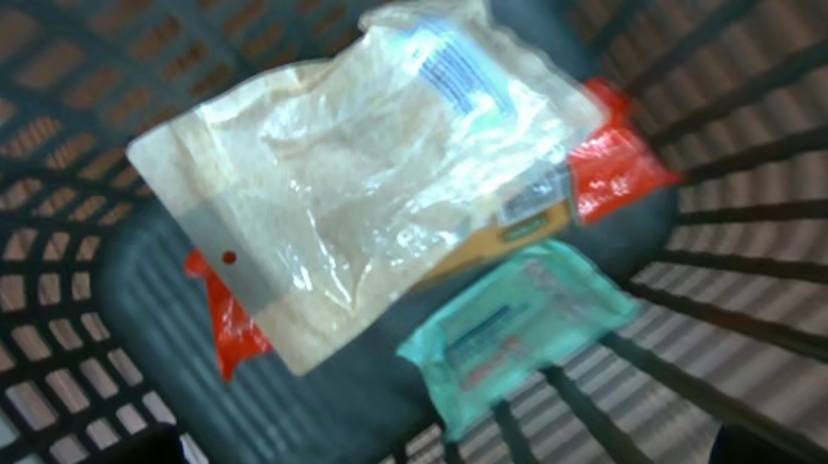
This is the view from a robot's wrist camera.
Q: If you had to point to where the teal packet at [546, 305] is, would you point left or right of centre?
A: right
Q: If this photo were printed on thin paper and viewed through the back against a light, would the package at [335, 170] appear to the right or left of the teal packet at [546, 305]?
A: right
